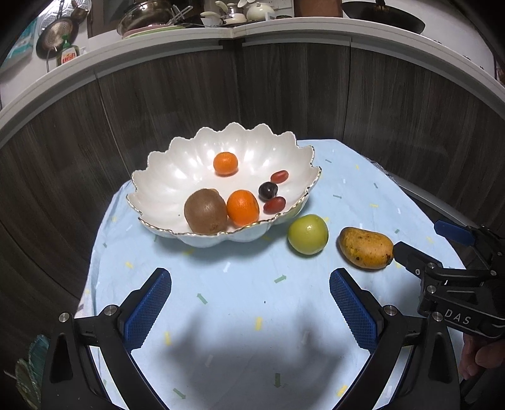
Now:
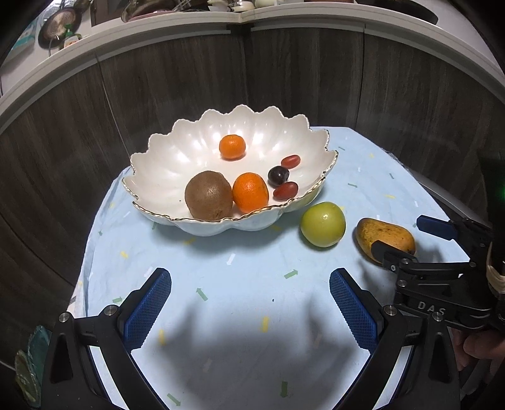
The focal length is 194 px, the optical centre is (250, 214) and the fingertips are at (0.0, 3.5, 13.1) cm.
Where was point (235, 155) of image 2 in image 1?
[228, 172]
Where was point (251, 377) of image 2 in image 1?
[248, 371]
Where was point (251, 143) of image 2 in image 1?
[243, 159]
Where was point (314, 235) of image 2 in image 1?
[300, 244]
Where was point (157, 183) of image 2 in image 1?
[158, 199]
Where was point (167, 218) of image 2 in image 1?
[170, 232]
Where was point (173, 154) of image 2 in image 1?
[171, 171]
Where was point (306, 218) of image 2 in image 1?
[293, 229]
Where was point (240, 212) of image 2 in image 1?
[234, 225]
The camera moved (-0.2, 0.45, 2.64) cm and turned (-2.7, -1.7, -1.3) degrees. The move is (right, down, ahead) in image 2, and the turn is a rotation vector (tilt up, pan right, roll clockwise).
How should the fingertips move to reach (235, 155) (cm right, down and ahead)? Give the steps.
Match in image 1: (228, 172)
Lens distortion: small
With the camera's turn undone = (228, 172) rotated by (2.7, 1.7, 1.3) degrees = (235, 162)
Shift in y = 162 - 155 = 7 px, too small to triangulate
Depth ≈ 30.3 cm
Right of the camera ≈ -2.4 cm
Down from the camera ≈ -9.5 cm
From the fingertips = (right, down, depth) - fingertips = (-2.4, -9.5, 30.3) - (0.0, 3.5, 13.1) = (-2.4, -13.0, 17.2) cm
Between the fingers? no
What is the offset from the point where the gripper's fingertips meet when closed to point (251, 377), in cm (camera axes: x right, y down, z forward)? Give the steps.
Match in image 1: (248, 371)
Lens distortion: too large to triangulate
Depth ≈ 11.6 cm
Right of the camera ≈ 0.1 cm
Down from the camera ≈ 13.3 cm
From the fingertips = (right, down, depth) - fingertips = (0.1, 13.3, 11.6) - (0.0, 3.5, 13.1) = (0.1, 9.8, -1.5) cm
Between the fingers? no
